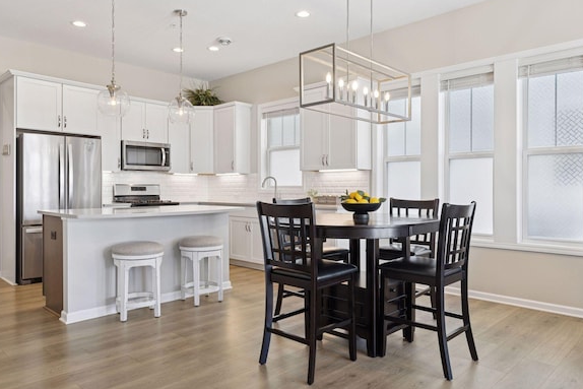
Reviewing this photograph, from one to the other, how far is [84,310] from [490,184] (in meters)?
4.08

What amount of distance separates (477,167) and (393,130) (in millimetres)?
1087

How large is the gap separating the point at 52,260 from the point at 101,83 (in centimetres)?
323

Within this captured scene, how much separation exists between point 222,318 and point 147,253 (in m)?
0.85

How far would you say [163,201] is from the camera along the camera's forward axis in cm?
656

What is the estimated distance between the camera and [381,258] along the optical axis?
12.2 ft

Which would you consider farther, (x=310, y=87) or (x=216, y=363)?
(x=310, y=87)

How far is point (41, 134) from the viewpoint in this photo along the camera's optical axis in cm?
525

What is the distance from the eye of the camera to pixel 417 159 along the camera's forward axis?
5.10m

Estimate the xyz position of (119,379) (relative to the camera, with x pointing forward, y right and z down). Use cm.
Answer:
(255, -101, 108)

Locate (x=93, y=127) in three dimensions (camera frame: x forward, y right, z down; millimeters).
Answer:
(5763, -2618, -888)

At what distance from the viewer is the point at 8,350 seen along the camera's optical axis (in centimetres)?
297

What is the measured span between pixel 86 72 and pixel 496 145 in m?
5.34

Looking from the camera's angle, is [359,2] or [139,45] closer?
[359,2]

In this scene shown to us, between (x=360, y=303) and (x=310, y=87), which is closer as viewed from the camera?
(x=360, y=303)

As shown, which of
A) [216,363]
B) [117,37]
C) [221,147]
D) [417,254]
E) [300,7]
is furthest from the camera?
[221,147]

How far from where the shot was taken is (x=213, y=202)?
23.7 ft

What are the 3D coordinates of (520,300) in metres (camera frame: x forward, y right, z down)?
(4.26, 2.17, 1.00)

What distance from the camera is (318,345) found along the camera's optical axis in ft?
10.3

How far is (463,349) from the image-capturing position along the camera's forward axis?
3.08 metres

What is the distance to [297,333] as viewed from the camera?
3.42 m

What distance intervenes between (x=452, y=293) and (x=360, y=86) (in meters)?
2.56

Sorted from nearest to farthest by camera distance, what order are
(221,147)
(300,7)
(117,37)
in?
(300,7)
(117,37)
(221,147)
